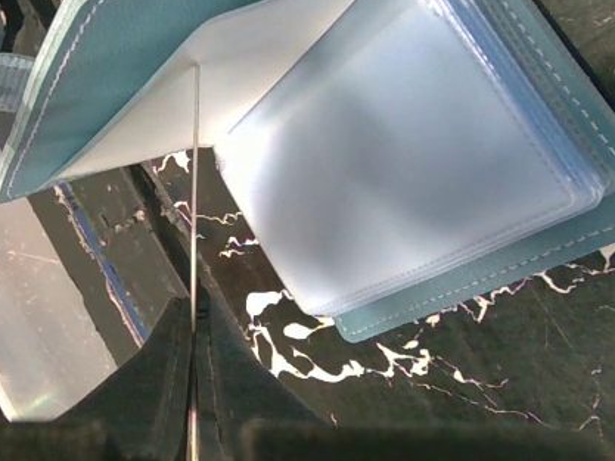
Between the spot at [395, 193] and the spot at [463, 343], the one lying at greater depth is the spot at [463, 343].
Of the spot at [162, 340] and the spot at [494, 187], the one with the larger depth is the spot at [494, 187].
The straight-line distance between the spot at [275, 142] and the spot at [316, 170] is 1.6 centimeters.
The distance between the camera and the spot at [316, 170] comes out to 17.3 centimeters.
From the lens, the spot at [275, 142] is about 18.0 centimeters away.
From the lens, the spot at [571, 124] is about 13.2 centimeters away.
